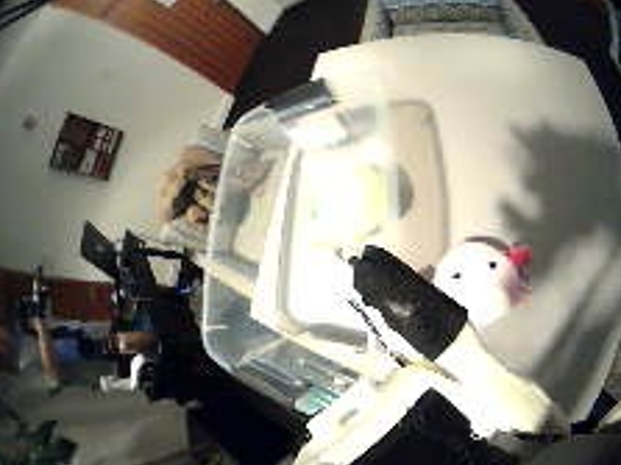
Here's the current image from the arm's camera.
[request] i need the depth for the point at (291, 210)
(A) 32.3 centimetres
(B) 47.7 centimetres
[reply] (B) 47.7 centimetres
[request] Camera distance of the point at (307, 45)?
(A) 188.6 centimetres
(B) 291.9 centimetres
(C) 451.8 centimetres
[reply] (A) 188.6 centimetres
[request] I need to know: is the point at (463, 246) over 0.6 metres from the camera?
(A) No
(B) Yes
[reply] (A) No
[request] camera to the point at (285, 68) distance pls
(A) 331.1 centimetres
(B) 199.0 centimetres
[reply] (B) 199.0 centimetres
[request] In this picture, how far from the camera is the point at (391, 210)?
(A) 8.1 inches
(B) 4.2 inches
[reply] (A) 8.1 inches
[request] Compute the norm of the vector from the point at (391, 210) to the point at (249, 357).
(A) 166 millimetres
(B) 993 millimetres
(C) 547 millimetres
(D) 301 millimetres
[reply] (D) 301 millimetres
